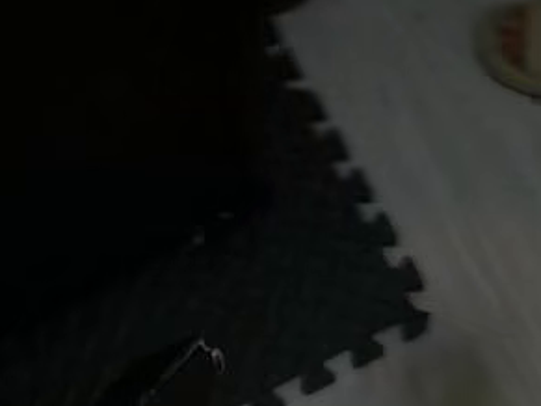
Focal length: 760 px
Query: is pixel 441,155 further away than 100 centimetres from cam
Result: nope
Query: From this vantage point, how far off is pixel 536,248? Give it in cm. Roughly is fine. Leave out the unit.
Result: 70
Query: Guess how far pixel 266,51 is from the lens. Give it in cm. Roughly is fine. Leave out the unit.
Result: 84
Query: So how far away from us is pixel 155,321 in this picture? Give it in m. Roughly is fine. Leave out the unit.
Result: 0.75
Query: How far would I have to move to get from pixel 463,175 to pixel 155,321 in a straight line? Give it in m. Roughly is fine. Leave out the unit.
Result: 0.33
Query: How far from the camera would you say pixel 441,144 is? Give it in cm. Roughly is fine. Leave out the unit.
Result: 76
